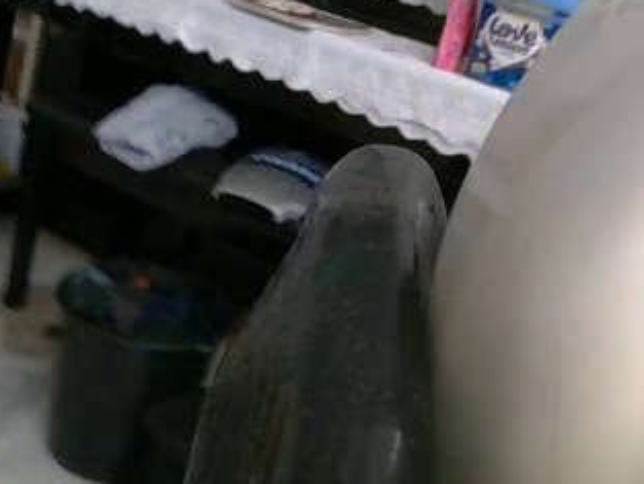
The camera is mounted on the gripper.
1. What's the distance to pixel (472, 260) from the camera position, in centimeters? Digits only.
6.4
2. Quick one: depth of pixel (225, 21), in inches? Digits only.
53.3
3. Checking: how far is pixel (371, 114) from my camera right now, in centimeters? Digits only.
125.7
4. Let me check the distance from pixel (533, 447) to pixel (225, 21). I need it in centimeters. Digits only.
135.7
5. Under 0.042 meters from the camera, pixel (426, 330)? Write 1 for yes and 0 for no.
0
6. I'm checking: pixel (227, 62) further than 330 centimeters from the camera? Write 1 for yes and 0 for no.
0
